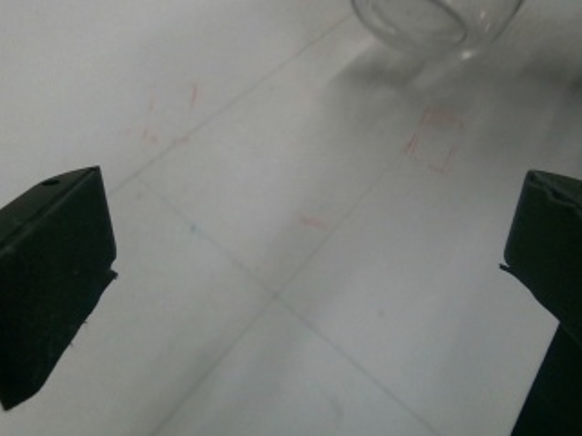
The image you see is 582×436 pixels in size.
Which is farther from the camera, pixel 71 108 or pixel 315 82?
pixel 315 82

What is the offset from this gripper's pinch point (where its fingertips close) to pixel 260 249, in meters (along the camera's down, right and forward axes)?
(0.019, -0.017, 0.076)

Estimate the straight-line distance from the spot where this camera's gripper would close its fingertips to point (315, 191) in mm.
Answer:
96

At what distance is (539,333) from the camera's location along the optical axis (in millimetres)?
182

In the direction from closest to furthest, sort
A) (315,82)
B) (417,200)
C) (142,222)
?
(142,222), (417,200), (315,82)

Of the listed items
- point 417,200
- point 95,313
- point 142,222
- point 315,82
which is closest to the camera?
point 95,313

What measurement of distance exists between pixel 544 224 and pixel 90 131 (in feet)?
0.67

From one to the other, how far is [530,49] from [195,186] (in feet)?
0.85

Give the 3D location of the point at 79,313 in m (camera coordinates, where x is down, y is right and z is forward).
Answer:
(0.017, -0.039, 0.071)

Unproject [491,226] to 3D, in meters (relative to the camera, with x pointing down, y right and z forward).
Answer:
(0.004, 0.105, 0.207)

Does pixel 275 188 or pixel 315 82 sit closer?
pixel 275 188

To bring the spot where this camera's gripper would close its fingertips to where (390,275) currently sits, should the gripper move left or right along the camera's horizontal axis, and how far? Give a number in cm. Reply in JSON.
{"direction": "right", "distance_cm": 4.3}

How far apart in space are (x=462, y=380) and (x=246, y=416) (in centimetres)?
9.2

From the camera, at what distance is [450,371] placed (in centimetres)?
16.9

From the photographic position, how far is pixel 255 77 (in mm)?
237

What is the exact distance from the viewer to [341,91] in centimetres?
23.9

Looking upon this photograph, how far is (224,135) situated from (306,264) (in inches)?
3.32

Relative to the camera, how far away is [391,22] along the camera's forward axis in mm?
278

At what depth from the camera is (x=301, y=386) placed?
0.16 metres

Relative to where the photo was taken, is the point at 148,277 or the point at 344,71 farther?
the point at 344,71

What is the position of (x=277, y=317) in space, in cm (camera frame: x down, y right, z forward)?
(4.3, -0.6, 17.0)

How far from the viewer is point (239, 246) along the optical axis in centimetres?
18.3

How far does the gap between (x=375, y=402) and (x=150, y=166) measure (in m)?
0.15

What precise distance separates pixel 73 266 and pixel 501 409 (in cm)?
17.2

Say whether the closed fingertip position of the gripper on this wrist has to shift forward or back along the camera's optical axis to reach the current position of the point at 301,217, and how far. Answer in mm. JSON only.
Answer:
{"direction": "forward", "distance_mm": 87}

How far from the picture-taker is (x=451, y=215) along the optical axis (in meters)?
0.21

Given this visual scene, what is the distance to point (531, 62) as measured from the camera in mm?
277
